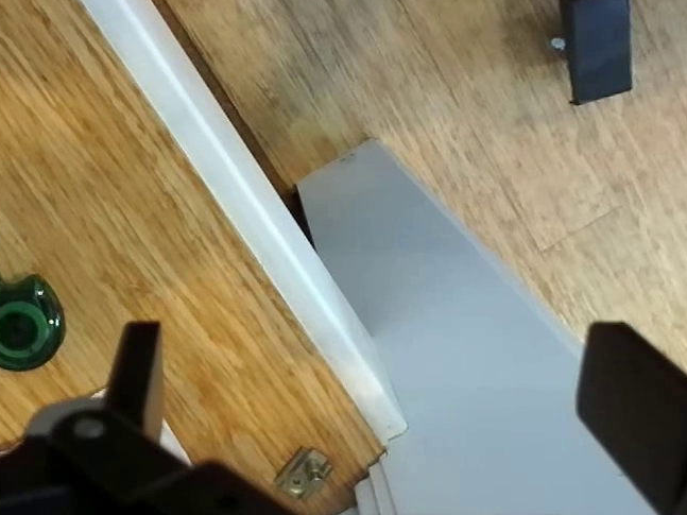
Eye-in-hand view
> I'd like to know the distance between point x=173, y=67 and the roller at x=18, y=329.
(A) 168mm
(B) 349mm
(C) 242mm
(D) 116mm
A
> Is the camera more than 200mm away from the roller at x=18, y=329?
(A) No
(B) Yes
B
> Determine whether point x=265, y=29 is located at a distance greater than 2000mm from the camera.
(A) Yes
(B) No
B
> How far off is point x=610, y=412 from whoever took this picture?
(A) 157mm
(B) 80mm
A
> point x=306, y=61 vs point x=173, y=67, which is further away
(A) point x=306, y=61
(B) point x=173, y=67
A
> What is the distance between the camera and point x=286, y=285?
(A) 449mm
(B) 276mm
A
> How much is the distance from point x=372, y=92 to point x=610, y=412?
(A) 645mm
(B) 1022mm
B
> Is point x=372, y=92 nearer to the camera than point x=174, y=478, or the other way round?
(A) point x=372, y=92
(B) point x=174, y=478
B
